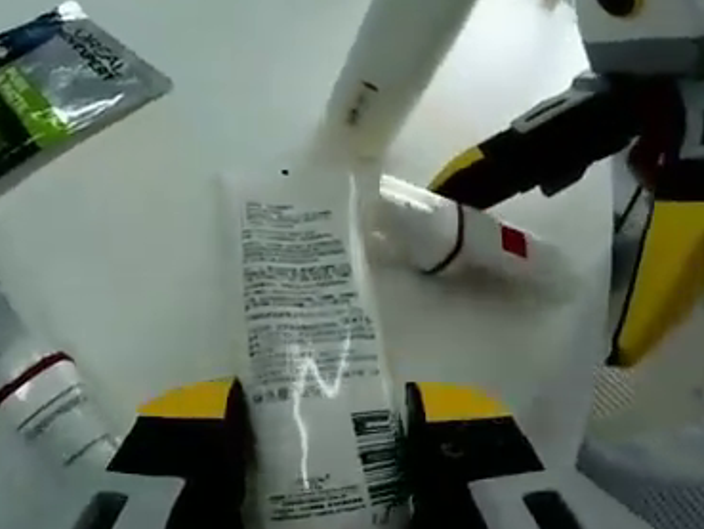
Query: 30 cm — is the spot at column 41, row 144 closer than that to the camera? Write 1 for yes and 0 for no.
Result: 1
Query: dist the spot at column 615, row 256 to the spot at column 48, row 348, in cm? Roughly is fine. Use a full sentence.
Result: The distance of the spot at column 615, row 256 from the spot at column 48, row 348 is about 35 cm.
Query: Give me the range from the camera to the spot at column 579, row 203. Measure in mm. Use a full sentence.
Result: In this image, the depth of the spot at column 579, row 203 is roughly 288 mm.
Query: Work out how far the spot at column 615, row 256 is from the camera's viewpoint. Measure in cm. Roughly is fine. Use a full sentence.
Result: The spot at column 615, row 256 lies at roughly 27 cm from the camera.
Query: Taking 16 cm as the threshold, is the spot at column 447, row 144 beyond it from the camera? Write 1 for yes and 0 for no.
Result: 1
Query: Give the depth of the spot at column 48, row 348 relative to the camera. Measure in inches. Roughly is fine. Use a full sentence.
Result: The spot at column 48, row 348 sits 4 in from the camera.
